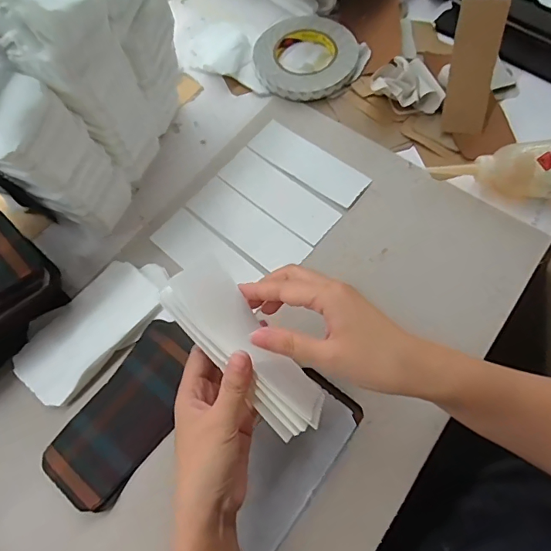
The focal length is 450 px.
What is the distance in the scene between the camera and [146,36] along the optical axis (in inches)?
16.31

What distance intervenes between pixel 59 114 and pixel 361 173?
319 millimetres

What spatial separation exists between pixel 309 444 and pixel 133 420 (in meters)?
0.160

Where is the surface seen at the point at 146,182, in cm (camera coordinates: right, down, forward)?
(-15.4, -11.1, 52.2)

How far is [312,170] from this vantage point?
0.517 m

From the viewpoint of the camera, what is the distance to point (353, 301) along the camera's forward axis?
0.321m

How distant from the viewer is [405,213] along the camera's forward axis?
0.492 meters

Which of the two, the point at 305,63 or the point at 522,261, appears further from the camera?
the point at 305,63

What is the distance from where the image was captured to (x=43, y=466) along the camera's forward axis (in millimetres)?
391

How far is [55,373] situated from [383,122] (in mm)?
461

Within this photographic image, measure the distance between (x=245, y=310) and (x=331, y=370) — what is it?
0.092m

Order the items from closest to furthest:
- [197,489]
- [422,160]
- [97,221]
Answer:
[197,489]
[97,221]
[422,160]

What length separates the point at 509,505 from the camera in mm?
499

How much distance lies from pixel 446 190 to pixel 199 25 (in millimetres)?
426

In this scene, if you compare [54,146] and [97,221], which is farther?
[97,221]

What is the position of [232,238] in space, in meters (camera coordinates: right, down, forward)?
(-0.047, -0.041, 0.489)

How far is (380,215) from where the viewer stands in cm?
49.4

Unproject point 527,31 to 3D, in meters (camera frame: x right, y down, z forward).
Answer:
(0.328, -0.319, 0.580)

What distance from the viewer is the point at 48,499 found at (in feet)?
1.245

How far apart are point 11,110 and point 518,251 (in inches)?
19.19

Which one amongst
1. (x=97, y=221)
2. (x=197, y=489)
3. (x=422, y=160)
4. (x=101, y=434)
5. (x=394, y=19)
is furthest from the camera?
(x=394, y=19)

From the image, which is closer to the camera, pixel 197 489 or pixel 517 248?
pixel 197 489

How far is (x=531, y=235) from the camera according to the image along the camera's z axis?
48.0 centimetres
